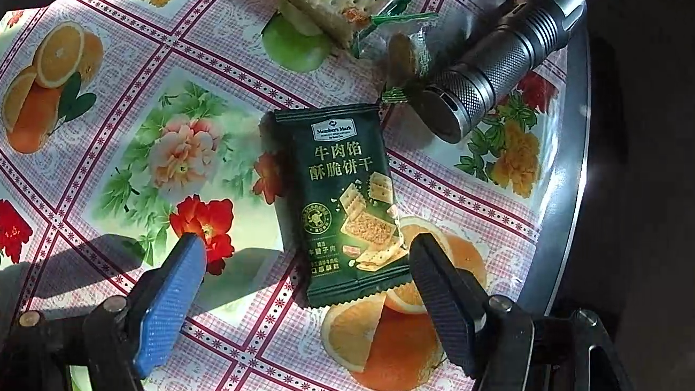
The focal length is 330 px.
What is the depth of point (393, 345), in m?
0.14
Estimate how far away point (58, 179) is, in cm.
14.5
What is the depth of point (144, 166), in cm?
15.1
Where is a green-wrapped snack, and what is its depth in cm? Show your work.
Pixel: (342, 193)
Opposite edges: (324, 108), (361, 297)
Size in the image = √((361 - 324)² + (297 - 108)²) = 193 px
Real size ≈ 9.1 cm
Distance from the camera = focal length × real size / size in the image = 330 × 9.1 / 193 = 15.6 cm
